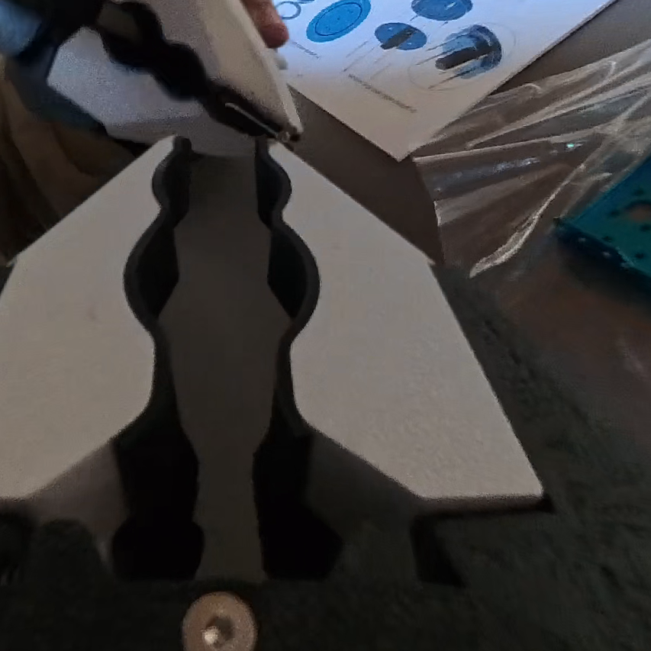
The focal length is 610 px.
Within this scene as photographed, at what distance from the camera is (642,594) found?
0.07 metres

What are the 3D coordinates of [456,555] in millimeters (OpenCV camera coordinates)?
(11, 21, 67)

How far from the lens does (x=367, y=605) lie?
0.06 m

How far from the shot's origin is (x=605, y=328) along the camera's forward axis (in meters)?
0.18

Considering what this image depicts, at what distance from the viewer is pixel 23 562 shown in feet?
0.21

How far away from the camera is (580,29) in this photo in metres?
0.25

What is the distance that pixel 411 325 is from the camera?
0.290ft

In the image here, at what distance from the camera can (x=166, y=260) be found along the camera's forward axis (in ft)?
0.33

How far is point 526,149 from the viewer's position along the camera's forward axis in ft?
0.73

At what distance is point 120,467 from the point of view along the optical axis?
2.76 inches
